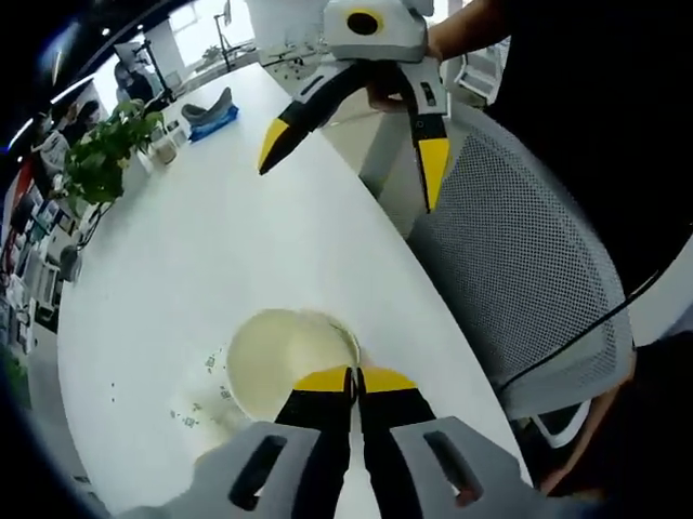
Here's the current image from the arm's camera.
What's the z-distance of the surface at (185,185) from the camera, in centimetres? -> 40.6 cm
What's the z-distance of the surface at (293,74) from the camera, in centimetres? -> 282.7 cm
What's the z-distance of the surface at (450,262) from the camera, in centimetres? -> 29.1 cm
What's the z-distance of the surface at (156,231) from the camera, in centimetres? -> 34.7 cm
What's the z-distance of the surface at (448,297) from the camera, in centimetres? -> 30.8 cm
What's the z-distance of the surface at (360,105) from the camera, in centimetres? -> 208.2 cm
